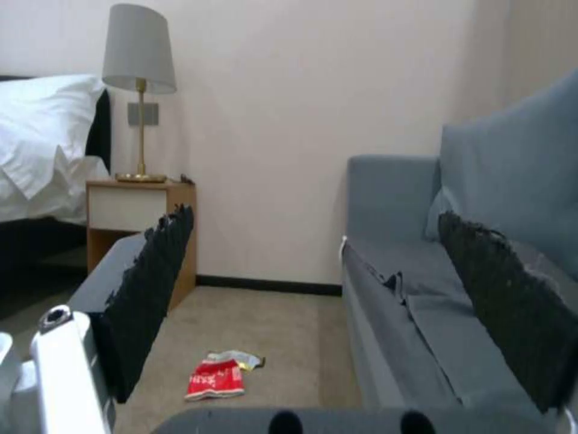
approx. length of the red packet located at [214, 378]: 16 centimetres.
